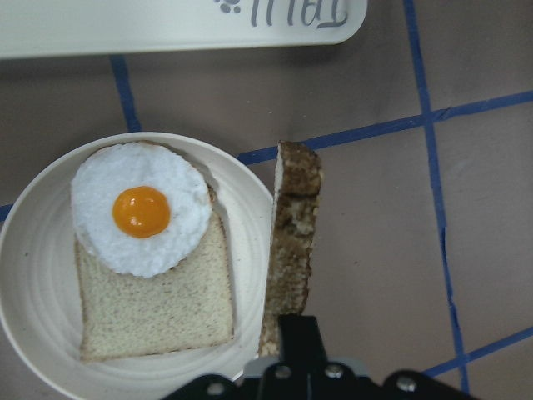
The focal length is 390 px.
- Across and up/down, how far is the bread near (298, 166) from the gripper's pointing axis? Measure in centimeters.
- 0.1cm right, 7.1cm up
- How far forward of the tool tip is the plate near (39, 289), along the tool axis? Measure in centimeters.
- 10.3cm
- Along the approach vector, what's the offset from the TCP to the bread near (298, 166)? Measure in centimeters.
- 0.6cm
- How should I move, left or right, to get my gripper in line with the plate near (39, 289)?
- left
